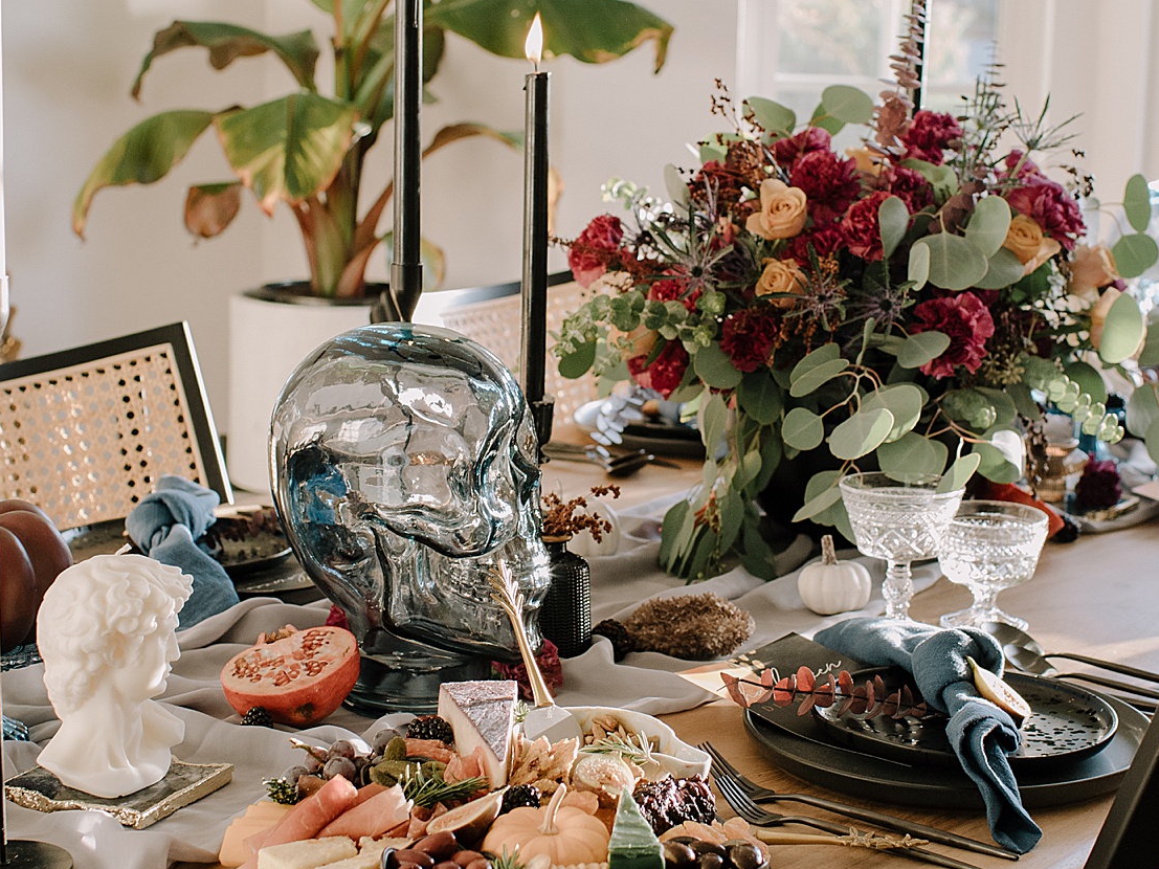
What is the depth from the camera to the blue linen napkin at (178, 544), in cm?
160.0
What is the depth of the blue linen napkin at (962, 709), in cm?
124.3
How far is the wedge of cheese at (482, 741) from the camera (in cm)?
113.4
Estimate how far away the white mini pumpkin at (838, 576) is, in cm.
164.6
